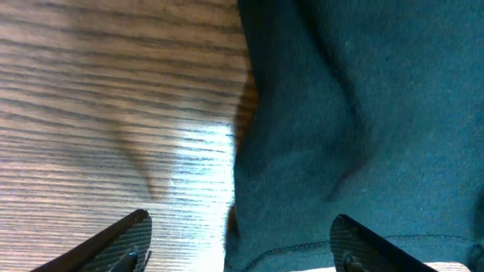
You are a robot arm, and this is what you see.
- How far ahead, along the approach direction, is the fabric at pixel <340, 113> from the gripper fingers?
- 0.7 cm.
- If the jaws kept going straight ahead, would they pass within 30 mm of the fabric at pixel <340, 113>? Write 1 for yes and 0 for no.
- 0
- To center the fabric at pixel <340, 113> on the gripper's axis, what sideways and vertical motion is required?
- 3.4 cm right, 4.3 cm up.
